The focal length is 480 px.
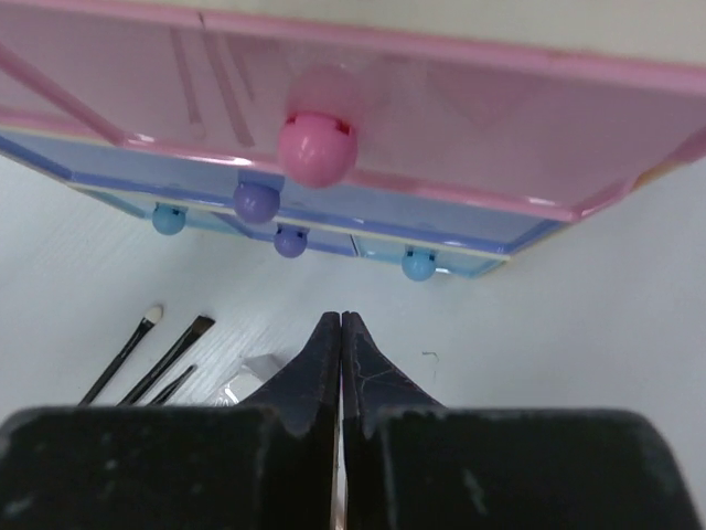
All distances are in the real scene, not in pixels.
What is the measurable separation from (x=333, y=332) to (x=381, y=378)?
3.4cm

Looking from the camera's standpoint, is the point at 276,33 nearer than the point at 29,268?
Yes

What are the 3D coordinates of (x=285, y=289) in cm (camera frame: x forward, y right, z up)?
(30.8, -4.4, -1.6)

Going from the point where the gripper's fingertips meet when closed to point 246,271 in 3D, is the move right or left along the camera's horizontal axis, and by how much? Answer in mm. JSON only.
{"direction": "left", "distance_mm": 66}

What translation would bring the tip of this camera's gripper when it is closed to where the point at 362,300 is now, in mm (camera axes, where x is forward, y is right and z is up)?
(153, 10, -5)

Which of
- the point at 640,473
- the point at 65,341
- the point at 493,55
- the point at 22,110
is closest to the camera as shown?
the point at 640,473

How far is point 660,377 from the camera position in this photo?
0.928 feet

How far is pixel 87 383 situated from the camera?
30.8 cm

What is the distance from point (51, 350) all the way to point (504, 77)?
1.108 feet

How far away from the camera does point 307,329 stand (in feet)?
0.404

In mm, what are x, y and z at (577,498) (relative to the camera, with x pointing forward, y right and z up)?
(30, 14, -15)

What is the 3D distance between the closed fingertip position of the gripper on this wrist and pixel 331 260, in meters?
0.161

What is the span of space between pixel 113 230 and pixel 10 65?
235mm

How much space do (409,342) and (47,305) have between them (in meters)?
0.244

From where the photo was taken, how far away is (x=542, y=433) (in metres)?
0.033

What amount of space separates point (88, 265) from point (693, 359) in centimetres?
38.7

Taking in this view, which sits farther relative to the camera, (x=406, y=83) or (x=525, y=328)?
(x=525, y=328)

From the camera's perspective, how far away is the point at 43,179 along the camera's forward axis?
333 millimetres

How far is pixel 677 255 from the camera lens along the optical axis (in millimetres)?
293

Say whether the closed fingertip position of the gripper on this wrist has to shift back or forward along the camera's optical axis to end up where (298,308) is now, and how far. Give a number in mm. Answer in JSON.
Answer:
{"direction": "forward", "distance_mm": 156}

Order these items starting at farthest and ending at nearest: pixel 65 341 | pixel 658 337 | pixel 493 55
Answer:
1. pixel 65 341
2. pixel 658 337
3. pixel 493 55

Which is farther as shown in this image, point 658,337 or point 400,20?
point 658,337

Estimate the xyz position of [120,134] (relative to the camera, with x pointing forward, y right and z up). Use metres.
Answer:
(0.138, -0.068, 0.038)

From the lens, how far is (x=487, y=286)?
29.9cm

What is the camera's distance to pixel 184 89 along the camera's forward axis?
10.5 cm

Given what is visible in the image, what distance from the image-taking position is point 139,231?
322mm

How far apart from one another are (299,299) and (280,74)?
0.224 meters
